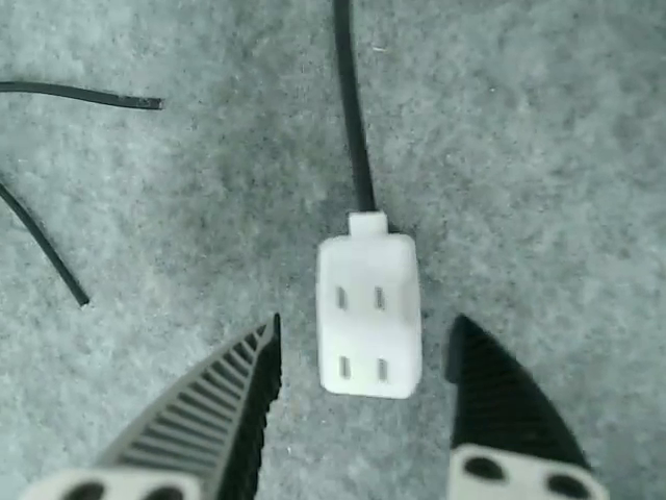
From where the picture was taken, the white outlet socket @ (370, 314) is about 0.14 meters away.
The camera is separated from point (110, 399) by 0.20 meters.
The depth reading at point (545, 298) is 0.14 meters.
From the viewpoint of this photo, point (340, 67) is 0.15 meters away.
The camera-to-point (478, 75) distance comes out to 0.14 meters.
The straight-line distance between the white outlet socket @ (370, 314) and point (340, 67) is 0.08 meters.
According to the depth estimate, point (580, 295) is 0.14 meters from the camera.
